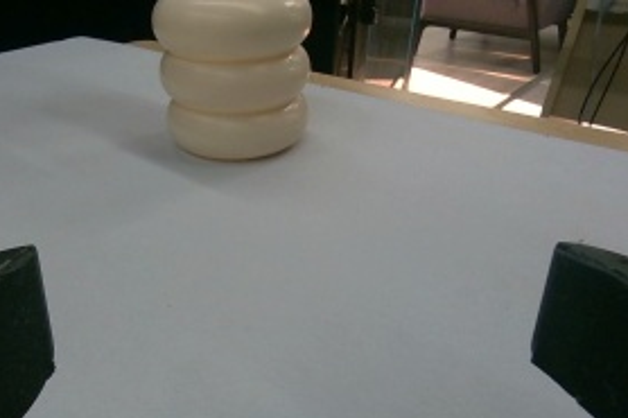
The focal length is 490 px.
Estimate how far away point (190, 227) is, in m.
0.272
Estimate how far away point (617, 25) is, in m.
1.187
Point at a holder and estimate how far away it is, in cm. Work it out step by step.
Position in the image: (233, 75)
Opposite edges: (161, 80), (306, 80)
Size in pixels = 306 - 161 = 145 px
Physical size ~ 9.5 cm
Distance from the camera = focal length * physical size / size in pixels = 490 * 9.5 / 145 = 32.1 cm
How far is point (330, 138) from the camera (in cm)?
36.7
